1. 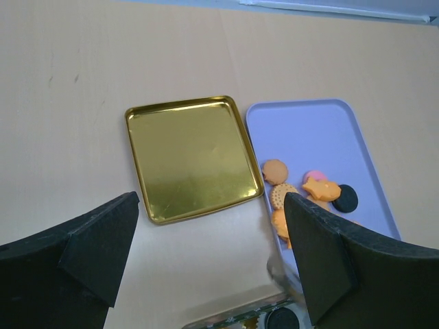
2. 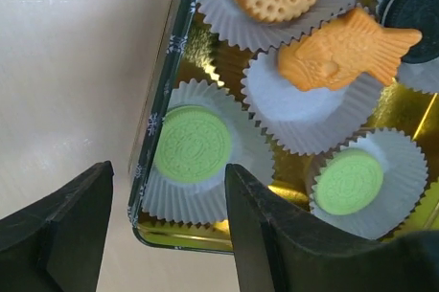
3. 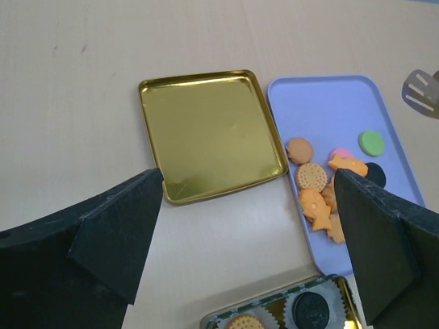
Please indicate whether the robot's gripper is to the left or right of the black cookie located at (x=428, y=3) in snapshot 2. left
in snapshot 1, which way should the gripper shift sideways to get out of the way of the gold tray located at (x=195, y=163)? right
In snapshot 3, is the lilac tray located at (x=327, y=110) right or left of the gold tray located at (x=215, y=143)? right
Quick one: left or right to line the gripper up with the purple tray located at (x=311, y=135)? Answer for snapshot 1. right
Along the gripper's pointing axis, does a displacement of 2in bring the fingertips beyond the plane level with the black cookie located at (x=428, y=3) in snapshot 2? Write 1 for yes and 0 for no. 0
